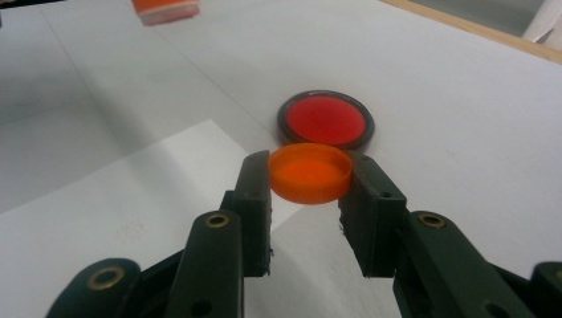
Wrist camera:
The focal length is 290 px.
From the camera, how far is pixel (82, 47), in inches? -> 11.5
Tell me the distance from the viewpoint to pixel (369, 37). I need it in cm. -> 32.5
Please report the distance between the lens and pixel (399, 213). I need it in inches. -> 2.7
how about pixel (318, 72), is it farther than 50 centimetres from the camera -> No.
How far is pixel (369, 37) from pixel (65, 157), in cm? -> 30.9
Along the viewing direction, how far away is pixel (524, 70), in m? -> 0.280
